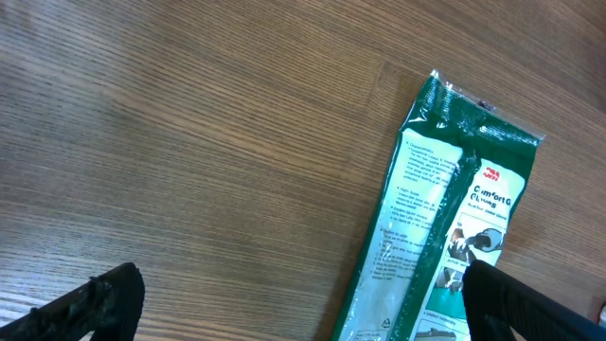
What's the distance to the spot at (380,22) from the camera position?
[a] 22.5 cm
[b] 31.8 cm
[c] 63.0 cm
[d] 44.7 cm

a

Compute the depth of the spot at (276,123) in camera coordinates.
[a] 21.2 cm
[b] 77.9 cm
[c] 40.6 cm
[d] 149.2 cm

a

How far is the spot at (323,102) from me, looking through this camera?
[a] 22.0 cm
[b] 10.5 cm

a

